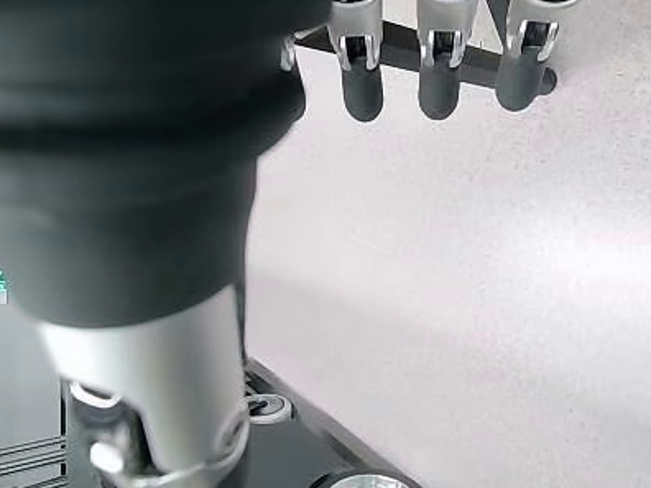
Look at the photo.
estimated depth of the spot at (201, 263)	6.5 cm
the spot at (612, 393) → the spot at (485, 280) length	19.9 cm
the spot at (456, 350) range from camera	70.0 cm
